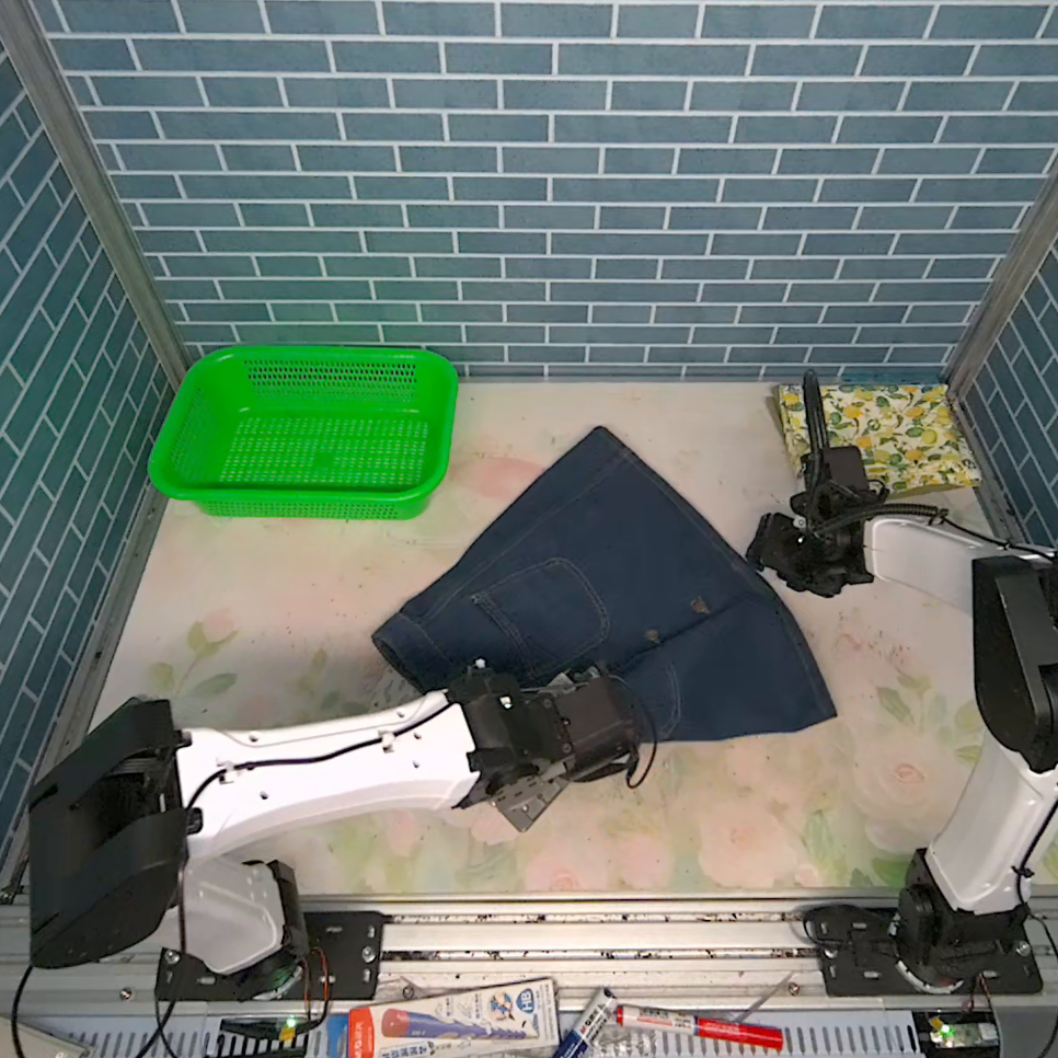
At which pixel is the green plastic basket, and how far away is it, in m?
(245, 433), 1.181 m
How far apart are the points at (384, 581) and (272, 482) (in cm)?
23.4
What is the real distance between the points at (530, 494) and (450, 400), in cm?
16.8
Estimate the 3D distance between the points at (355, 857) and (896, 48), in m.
1.04
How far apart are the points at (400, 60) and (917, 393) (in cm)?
81.9
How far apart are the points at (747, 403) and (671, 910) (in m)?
0.71
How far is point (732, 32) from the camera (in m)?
0.88
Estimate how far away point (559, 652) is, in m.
0.96
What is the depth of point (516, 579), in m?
0.99
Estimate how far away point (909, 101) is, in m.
0.94
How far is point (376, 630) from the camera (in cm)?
95.6
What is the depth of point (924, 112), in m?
0.95
